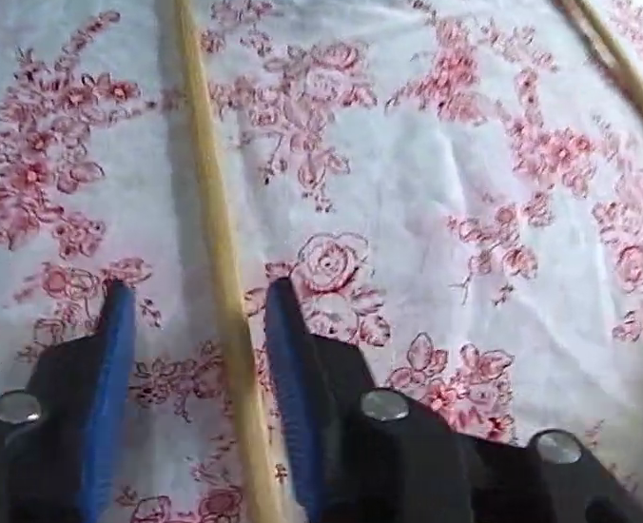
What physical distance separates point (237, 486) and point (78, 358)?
50 millimetres

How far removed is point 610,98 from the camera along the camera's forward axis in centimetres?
21.8

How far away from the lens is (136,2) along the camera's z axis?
185 mm

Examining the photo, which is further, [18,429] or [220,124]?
[220,124]

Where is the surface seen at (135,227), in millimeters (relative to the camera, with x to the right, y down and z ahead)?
(-47, -8, 144)

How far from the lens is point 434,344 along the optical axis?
5.80 inches

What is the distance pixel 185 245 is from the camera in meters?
0.145

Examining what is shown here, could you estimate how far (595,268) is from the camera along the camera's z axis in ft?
0.563

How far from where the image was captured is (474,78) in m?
0.202

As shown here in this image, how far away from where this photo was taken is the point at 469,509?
6.7cm

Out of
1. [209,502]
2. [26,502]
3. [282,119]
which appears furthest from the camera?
[282,119]

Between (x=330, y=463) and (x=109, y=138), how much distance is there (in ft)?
0.384

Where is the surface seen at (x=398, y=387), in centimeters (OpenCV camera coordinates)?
(1.9, 3.1, 14.0)

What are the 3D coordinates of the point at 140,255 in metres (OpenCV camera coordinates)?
(-0.045, -0.001, 0.141)

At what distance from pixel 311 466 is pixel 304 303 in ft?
0.224

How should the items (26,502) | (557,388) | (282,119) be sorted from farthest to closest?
(282,119) > (557,388) > (26,502)

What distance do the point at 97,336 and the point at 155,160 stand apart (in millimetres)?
71

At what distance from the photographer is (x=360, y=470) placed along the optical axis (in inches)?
3.05

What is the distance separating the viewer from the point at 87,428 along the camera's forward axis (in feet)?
0.246

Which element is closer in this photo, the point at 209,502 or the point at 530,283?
the point at 209,502

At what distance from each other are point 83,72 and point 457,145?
0.398 feet
